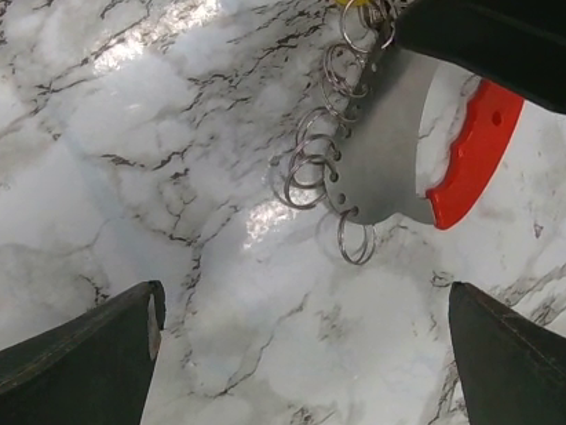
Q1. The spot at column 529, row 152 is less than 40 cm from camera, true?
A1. yes

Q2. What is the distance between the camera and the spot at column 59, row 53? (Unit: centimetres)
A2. The depth is 17.7 cm.

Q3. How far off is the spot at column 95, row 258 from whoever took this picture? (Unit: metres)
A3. The spot at column 95, row 258 sits about 0.187 m away.

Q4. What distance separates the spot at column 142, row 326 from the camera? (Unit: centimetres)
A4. 13.7 cm or so.

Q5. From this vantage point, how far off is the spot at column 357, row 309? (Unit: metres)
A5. It's about 0.233 m away.

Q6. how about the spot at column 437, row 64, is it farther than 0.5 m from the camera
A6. no

